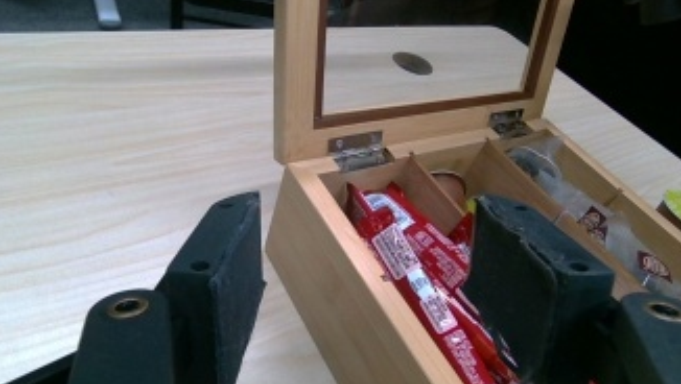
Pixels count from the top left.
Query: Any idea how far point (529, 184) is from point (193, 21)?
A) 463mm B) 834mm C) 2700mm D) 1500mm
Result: D)
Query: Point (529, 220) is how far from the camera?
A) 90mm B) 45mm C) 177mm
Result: A)
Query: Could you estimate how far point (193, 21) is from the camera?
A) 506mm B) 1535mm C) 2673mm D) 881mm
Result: B)
